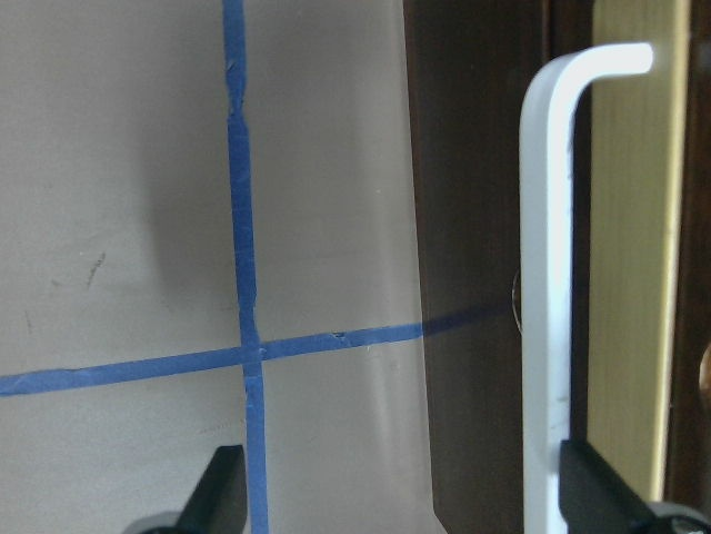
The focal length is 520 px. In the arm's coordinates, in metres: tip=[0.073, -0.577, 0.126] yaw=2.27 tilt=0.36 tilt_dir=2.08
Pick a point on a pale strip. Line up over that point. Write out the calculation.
Pale strip: pixel (633, 221)
Where the gripper would land: (293, 327)
Error right in the picture ≈ 0.071 m
Error up in the picture ≈ 0.070 m
Picture right, in the arm's axes = (cos(yaw), sin(yaw)) = (cos(2.27), sin(2.27)) = (-0.644, 0.765)
Picture up, in the arm's axes = (-sin(yaw), cos(yaw)) = (-0.765, -0.644)
Move = error right * picture right + error up * picture up = 0.071 * (-0.644, 0.765) + 0.070 * (-0.765, -0.644) = (-0.099, 0.009) m
New position = tip + move = (0.073, -0.577) + (-0.099, 0.009) = (-0.026, -0.568) m
Length of the move = sqrt((-0.099)^2 + 0.009^2) = 0.099 m
Lined up before the move (within 0.02 m)? 0.099 >= 0.02, so no
